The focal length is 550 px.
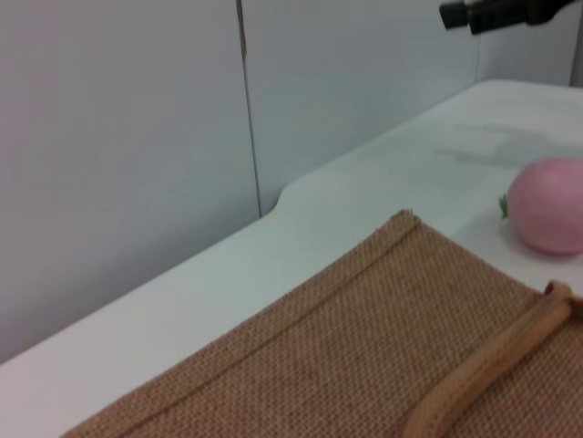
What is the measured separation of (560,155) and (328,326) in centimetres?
32.0

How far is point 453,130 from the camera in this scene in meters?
0.56

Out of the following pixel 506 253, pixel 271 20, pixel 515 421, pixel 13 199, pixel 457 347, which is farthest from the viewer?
pixel 271 20

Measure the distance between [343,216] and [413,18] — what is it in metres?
0.25

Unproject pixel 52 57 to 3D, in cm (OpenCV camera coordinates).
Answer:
(-12.4, -8.8, 29.9)

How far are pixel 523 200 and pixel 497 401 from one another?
0.15m

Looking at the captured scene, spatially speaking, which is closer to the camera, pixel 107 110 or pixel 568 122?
pixel 107 110

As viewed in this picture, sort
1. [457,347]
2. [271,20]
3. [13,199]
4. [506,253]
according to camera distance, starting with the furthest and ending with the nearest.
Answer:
1. [271,20]
2. [506,253]
3. [13,199]
4. [457,347]

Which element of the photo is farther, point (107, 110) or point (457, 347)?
point (107, 110)

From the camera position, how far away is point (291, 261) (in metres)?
0.37

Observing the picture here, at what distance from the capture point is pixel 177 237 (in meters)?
0.40

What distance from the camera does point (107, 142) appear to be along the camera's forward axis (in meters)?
0.34

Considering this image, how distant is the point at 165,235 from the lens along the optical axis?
39.3cm

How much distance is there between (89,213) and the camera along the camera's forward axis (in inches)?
13.53

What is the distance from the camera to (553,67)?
2.958ft

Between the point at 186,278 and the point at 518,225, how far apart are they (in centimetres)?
21.3

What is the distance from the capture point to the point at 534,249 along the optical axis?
0.36 meters

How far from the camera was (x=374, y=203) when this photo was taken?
43.3cm

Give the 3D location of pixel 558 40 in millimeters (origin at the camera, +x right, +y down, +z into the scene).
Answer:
(432, -286, 885)

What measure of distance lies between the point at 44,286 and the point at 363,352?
0.648 ft

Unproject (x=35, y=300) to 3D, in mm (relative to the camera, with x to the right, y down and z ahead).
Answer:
(-149, 47, 333)

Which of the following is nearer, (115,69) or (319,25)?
(115,69)

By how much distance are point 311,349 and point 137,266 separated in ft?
0.56
